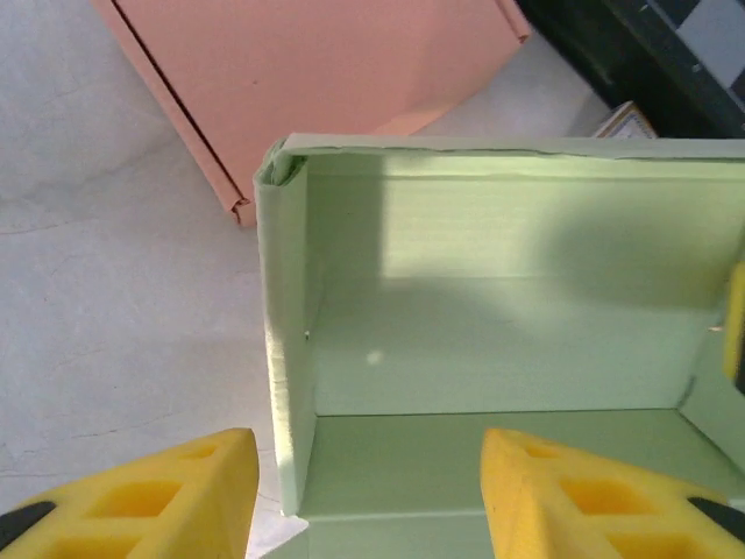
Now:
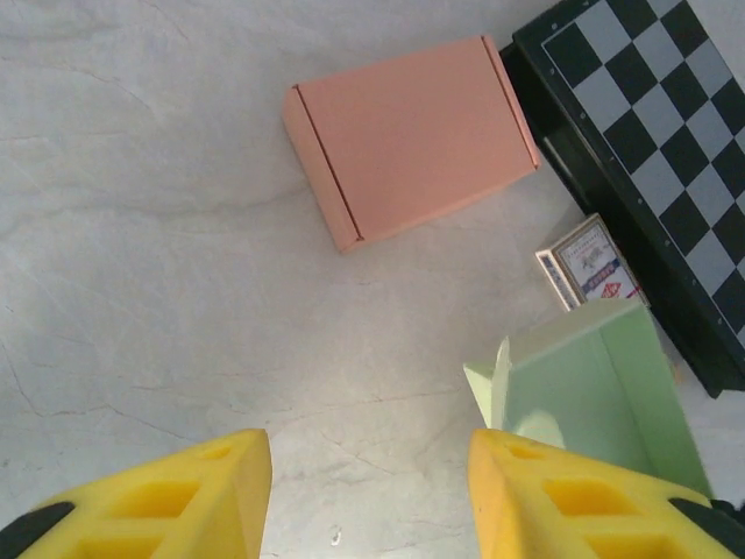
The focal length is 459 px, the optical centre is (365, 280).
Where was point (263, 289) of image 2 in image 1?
[132, 300]
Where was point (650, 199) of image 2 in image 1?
[712, 63]
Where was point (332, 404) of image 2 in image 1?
[265, 448]
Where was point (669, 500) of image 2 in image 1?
on the gripper
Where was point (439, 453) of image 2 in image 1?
hidden
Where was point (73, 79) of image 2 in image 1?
out of view
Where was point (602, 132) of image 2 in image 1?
out of view
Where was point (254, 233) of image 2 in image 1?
[103, 220]
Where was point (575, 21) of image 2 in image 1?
out of view
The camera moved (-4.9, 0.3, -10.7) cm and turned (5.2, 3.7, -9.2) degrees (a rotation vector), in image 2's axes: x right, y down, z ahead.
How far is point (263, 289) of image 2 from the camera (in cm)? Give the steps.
Match in image 1: (132, 300)
Lens distortion: small
Corrected for the turn = (132, 300) rotated by (-5.2, -3.7, 9.2) degrees = (89, 302)
Shift in x = 89 - 263 = -174 px
Pixels from centre = 89 - 365 = -276 px
Depth = (focal length × move right - pixels from centre × move ahead) / shift = (459 × (-4.9) - (-276) × (-10.7)) / (-174) = (-2249.1 - 2953.2) / (-174) = -5202.3 / (-174) = 29.9 cm
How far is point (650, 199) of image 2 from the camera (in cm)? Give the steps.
Match in image 1: (712, 63)
Lens distortion: small
Corrected for the turn = (712, 63) rotated by (-5.2, -3.7, 9.2) degrees = (682, 171)
Shift in x = 682 - 650 = 32 px
Pixels from centre = 682 - 365 = 317 px
Depth = (focal length × move right - pixels from centre × move ahead) / shift = (459 × (-4.9) - 317 × (-10.7)) / 32 = (-2249.1 - (-3391.9)) / 32 = 1142.8 / 32 = 35.7 cm
